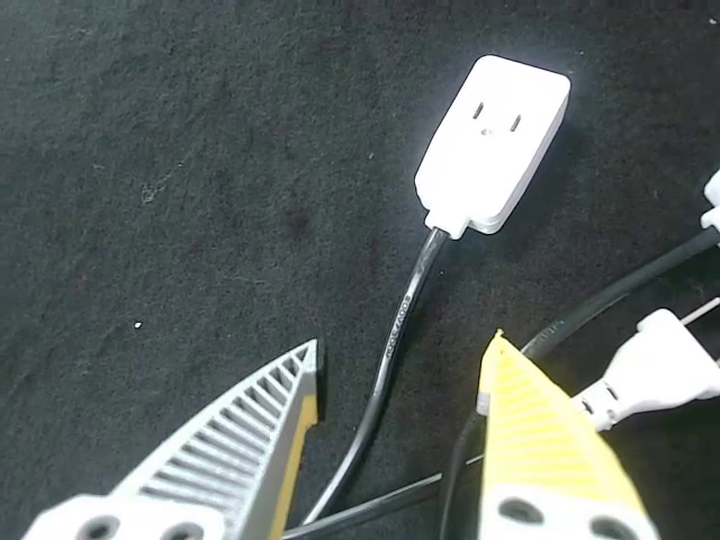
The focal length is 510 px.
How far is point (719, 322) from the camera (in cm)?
13.9
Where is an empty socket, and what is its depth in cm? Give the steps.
Location: (492, 142)
Edge pixels: (443, 231), (530, 67)
Apparent size = √((530 - 443)² + (231 - 67)²) = 186 px
True size ≈ 5.5 cm
Depth = focal length × true size / apparent size = 510 × 5.5 / 186 = 15.1 cm
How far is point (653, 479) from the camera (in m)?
0.133
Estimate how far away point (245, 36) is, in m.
0.209
